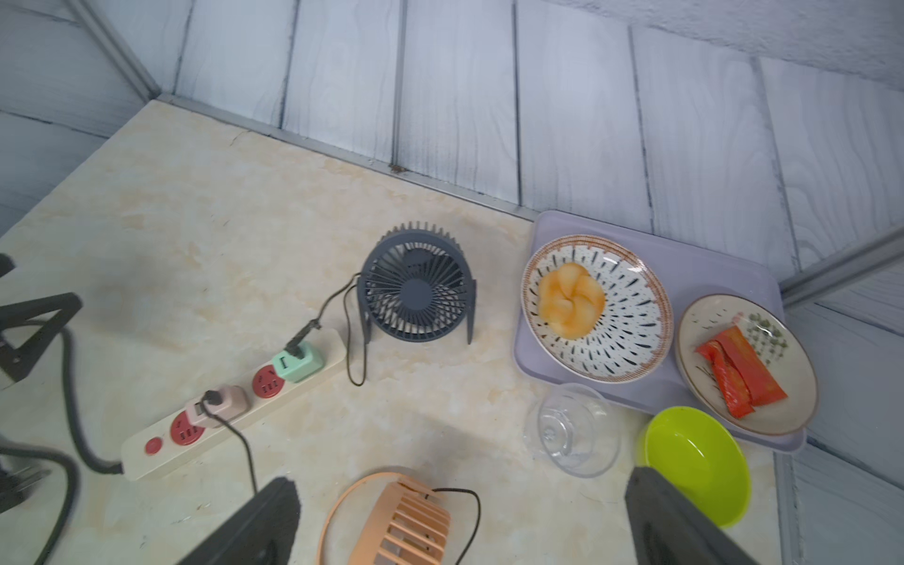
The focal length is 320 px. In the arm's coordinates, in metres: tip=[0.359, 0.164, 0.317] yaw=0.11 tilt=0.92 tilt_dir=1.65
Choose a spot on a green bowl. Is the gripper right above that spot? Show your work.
Green bowl: pixel (695, 459)
Where the gripper would land: (437, 472)
Gap right in the picture ≈ 0.311 m
Gap up in the picture ≈ 0.015 m
Picture right, in the arm's axes = (cos(yaw), sin(yaw)) = (cos(0.11), sin(0.11)) = (0.994, 0.110)
Picture up, in the arm's axes = (-sin(yaw), cos(yaw)) = (-0.110, 0.994)
Move = gap right · picture right + gap up · picture up = 0.311 · (0.994, 0.110) + 0.015 · (-0.110, 0.994) = (0.307, 0.049) m
New position = tip + move = (0.359, 0.164) + (0.307, 0.049) = (0.666, 0.213) m
Length of the move = √(0.307² + 0.049²) = 0.311 m
Lined up (within 0.02 m)? 0.311 ≥ 0.02, so no
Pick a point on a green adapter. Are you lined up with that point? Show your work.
Green adapter: pixel (298, 361)
Where the gripper would land: (437, 472)
Gap right in the picture ≈ -0.154 m
Gap up in the picture ≈ 0.099 m
Picture right, in the arm's axes = (cos(yaw), sin(yaw)) = (cos(0.11), sin(0.11)) = (0.994, 0.110)
Picture up, in the arm's axes = (-sin(yaw), cos(yaw)) = (-0.110, 0.994)
Move = gap right · picture right + gap up · picture up = -0.154 · (0.994, 0.110) + 0.099 · (-0.110, 0.994) = (-0.164, 0.081) m
New position = tip + move = (0.359, 0.164) + (-0.164, 0.081) = (0.195, 0.245) m
Length of the move = √((-0.164)² + 0.081²) = 0.183 m
Lined up (within 0.02 m)? 0.183 ≥ 0.02, so no
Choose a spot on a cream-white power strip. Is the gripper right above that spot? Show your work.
Cream-white power strip: pixel (161, 455)
Where the gripper would land: (437, 472)
Gap right in the picture ≈ -0.304 m
Gap up in the picture ≈ 0.013 m
Picture right, in the arm's axes = (cos(yaw), sin(yaw)) = (cos(0.11), sin(0.11)) = (0.994, 0.110)
Picture up, in the arm's axes = (-sin(yaw), cos(yaw)) = (-0.110, 0.994)
Move = gap right · picture right + gap up · picture up = -0.304 · (0.994, 0.110) + 0.013 · (-0.110, 0.994) = (-0.304, -0.021) m
New position = tip + move = (0.359, 0.164) + (-0.304, -0.021) = (0.055, 0.143) m
Length of the move = √((-0.304)² + (-0.021)²) = 0.305 m
Lined up (within 0.02 m)? 0.305 ≥ 0.02, so no
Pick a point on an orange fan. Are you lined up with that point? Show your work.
Orange fan: pixel (400, 523)
Where the gripper would land: (437, 472)
Gap right in the picture ≈ -0.030 m
Gap up in the picture ≈ -0.033 m
Picture right, in the arm's axes = (cos(yaw), sin(yaw)) = (cos(0.11), sin(0.11)) = (0.994, 0.110)
Picture up, in the arm's axes = (-sin(yaw), cos(yaw)) = (-0.110, 0.994)
Move = gap right · picture right + gap up · picture up = -0.030 · (0.994, 0.110) + (-0.033) · (-0.110, 0.994) = (-0.026, -0.036) m
New position = tip + move = (0.359, 0.164) + (-0.026, -0.036) = (0.333, 0.128) m
Length of the move = √((-0.026)² + (-0.036)²) = 0.044 m
Lined up (within 0.02 m)? 0.044 ≥ 0.02, so no
